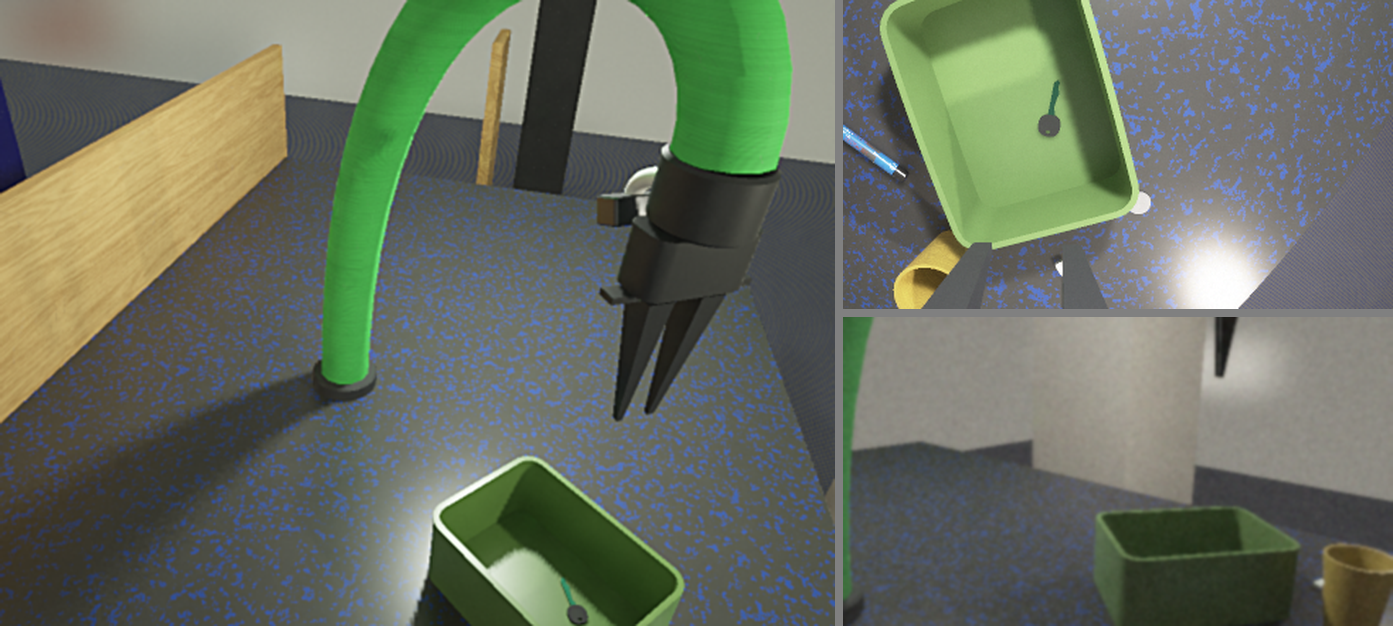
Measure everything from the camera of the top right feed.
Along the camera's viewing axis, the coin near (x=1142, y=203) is 17 inches out.
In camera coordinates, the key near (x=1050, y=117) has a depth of 15 inches.
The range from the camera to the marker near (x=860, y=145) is 14 inches.
